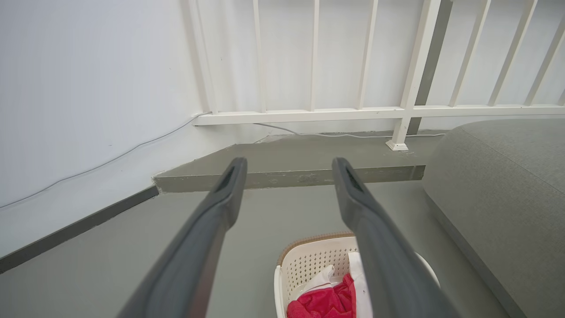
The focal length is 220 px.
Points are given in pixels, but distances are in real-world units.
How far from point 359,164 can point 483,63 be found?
0.698m

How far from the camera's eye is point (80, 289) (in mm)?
510

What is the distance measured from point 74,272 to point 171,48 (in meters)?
0.714

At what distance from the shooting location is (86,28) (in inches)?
20.80

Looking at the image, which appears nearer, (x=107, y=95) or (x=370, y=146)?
(x=107, y=95)

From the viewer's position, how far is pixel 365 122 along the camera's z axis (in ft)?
3.673

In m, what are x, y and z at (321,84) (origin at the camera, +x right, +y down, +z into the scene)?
(0.192, -0.324, 1.040)

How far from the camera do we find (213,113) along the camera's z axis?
0.839 metres

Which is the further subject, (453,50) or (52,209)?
(453,50)

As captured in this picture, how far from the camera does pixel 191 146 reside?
869 mm

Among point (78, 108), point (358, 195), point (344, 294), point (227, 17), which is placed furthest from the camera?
point (227, 17)

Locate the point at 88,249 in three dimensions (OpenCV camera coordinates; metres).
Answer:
(-0.582, 0.296, 0.616)

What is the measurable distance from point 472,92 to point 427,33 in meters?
0.427

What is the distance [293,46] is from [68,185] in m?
0.959

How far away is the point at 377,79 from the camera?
1.038 meters

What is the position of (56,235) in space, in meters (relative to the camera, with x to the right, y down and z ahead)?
(-0.699, 0.263, 0.625)

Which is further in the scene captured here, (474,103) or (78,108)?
(474,103)

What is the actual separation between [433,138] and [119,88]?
1284 millimetres

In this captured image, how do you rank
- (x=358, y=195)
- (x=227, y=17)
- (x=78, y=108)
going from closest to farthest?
(x=358, y=195)
(x=78, y=108)
(x=227, y=17)

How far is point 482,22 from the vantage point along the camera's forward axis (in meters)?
0.713

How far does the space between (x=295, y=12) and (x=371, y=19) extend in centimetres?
34.3

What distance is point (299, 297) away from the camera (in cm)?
44.5

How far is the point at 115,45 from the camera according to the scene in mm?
587
